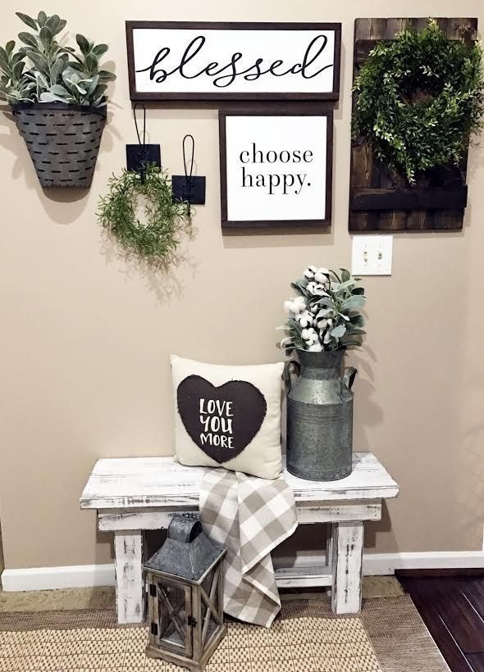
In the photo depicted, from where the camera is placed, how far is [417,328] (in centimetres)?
188

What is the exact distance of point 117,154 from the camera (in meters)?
1.73

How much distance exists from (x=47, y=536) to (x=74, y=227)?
3.25 feet

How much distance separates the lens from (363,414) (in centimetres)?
193

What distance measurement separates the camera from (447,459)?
1982 millimetres

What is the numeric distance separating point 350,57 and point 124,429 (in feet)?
4.26

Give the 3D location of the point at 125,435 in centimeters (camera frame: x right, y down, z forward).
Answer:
(-37, 31, 189)

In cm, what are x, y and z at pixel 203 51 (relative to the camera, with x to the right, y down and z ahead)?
(-11, -79, 166)

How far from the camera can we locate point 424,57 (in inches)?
65.1

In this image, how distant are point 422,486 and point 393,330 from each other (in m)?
0.54

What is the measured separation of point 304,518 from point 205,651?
44 centimetres

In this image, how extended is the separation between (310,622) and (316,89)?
1.55m

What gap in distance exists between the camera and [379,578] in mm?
2010

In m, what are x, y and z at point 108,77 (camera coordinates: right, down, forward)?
(-0.36, -0.71, 1.63)

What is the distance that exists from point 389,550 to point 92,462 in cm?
103

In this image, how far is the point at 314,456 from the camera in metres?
1.72

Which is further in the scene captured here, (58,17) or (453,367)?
(453,367)

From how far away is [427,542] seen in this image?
203 cm

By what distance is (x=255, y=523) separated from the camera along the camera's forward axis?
1.66 metres
